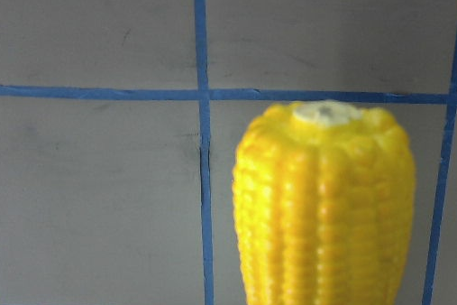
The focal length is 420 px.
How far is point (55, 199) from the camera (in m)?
0.428
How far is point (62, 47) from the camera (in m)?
0.388
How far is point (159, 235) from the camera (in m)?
0.440
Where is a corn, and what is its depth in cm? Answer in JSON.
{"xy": [323, 188], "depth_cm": 10.4}
